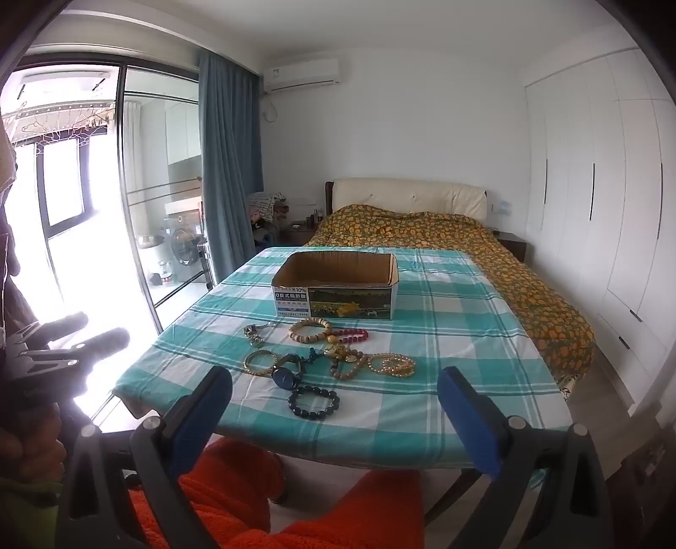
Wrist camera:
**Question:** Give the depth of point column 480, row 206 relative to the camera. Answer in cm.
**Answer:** 231.9 cm from the camera.

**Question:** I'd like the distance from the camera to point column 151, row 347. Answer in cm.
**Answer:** Somewhere near 49.7 cm.

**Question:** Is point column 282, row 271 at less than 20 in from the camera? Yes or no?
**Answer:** No

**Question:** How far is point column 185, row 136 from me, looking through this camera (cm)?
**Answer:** That's 220.1 cm.

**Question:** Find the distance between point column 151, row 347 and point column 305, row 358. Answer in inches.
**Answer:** It comes to 15.0 in.

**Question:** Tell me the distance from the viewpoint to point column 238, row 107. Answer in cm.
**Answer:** The depth is 198.9 cm.

